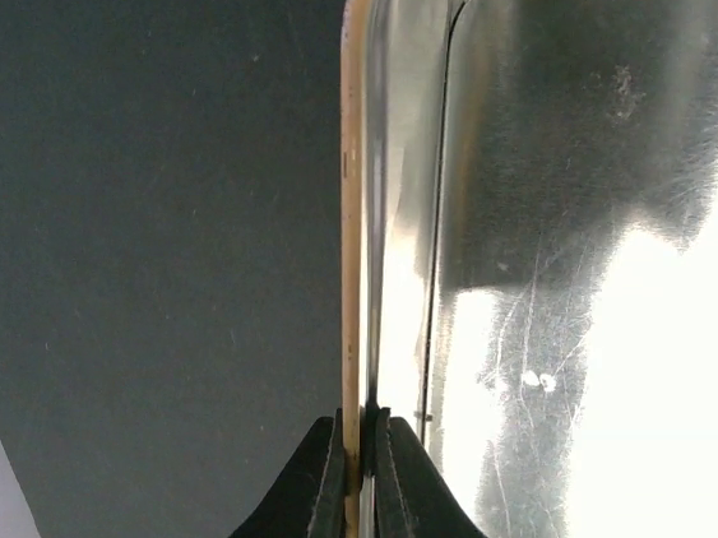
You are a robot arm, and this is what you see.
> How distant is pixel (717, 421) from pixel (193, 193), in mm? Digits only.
146
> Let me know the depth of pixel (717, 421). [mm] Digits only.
109
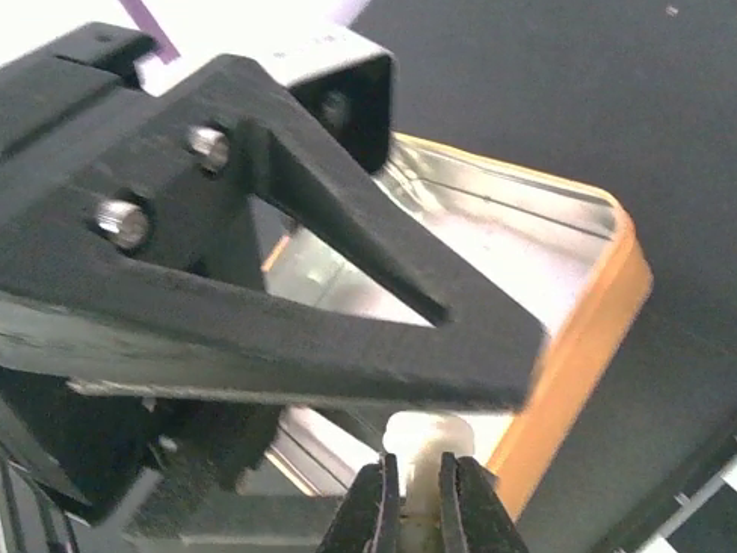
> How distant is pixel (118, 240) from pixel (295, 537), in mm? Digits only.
71
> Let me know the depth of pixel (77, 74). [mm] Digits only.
106
